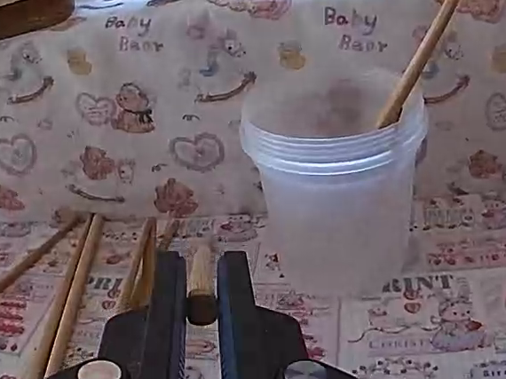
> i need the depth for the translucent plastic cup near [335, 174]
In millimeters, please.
239
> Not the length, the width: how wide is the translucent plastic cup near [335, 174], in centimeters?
7.6
